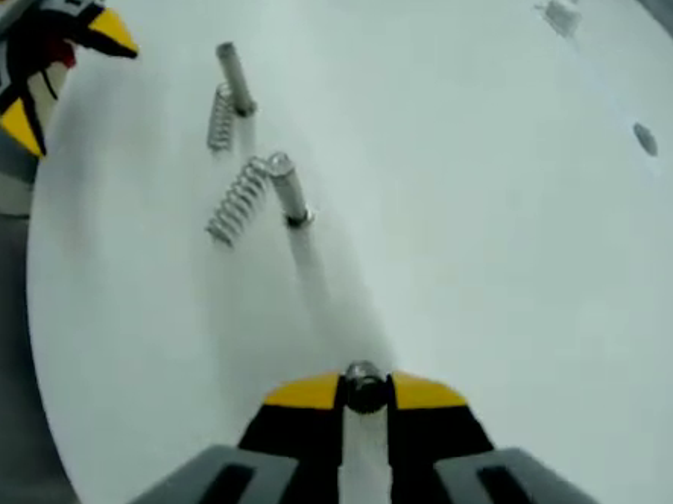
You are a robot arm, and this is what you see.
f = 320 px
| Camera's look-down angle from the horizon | 74 deg |
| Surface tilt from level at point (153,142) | 0 deg |
